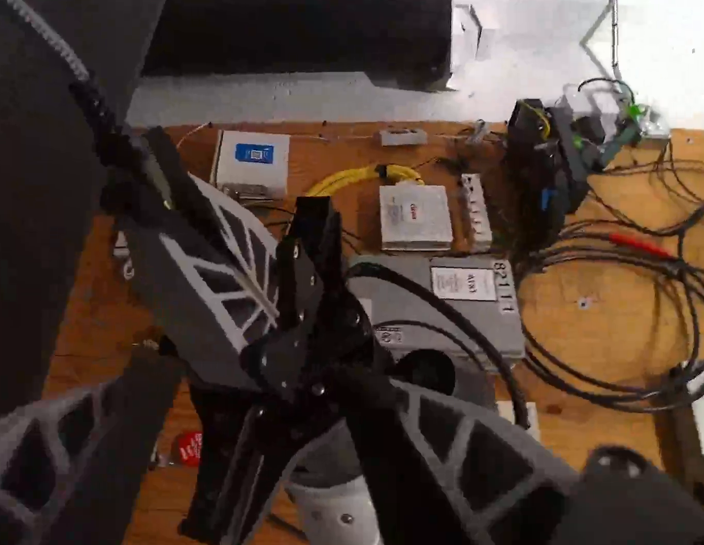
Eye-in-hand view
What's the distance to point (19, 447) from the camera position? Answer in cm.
Its depth is about 7.4 cm.
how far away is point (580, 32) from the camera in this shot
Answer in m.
About 1.772 m from the camera.
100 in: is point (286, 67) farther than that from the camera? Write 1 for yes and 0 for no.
0
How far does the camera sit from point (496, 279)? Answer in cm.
It's 113.2 cm away.
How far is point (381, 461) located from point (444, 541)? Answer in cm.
Roughly 2.2 cm.
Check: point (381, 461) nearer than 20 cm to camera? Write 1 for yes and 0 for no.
1
